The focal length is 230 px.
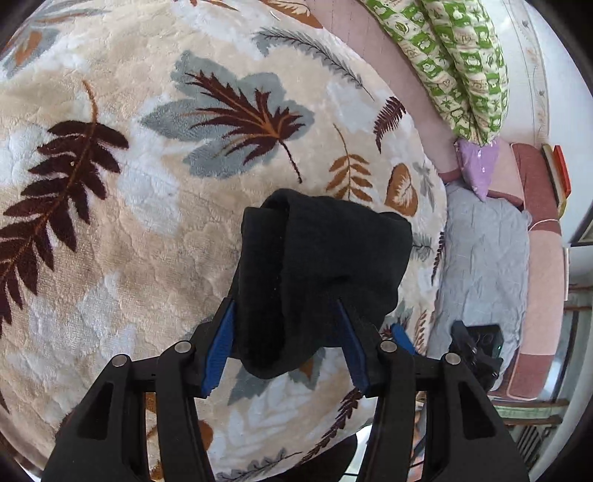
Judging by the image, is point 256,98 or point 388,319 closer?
point 256,98

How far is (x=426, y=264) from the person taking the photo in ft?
1.463

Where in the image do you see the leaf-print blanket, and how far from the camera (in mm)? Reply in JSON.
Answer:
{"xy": [148, 223], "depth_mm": 121}

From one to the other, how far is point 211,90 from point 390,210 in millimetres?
301

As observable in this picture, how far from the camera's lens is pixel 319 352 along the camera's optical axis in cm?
22.0

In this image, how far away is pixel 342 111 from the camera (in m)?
0.260

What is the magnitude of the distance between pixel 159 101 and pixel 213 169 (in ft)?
0.223

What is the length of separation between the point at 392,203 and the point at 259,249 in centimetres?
28.3

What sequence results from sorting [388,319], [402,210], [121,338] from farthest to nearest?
[402,210], [388,319], [121,338]

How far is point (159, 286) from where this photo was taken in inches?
4.96

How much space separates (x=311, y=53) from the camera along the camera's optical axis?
9.00 inches

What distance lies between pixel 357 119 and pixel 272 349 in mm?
306

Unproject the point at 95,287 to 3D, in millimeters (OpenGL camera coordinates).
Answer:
(-110, -26, -97)

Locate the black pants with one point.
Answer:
(319, 274)

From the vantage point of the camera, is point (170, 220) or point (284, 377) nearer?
point (170, 220)

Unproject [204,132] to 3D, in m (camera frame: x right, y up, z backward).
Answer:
(-0.059, 0.081, -0.146)

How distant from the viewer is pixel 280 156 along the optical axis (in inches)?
7.57

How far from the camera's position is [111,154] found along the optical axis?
10.1cm

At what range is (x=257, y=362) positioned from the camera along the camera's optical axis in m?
0.131
